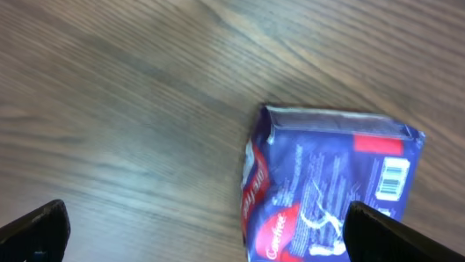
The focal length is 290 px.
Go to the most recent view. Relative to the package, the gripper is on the left.
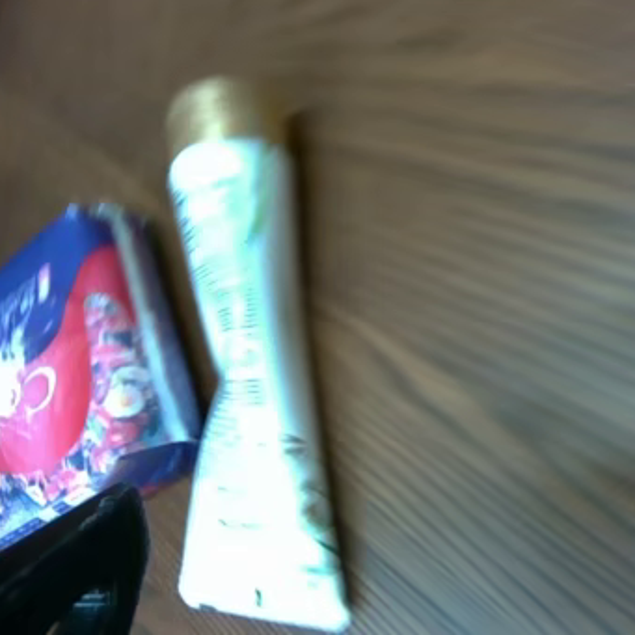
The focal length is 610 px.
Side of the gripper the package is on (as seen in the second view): left
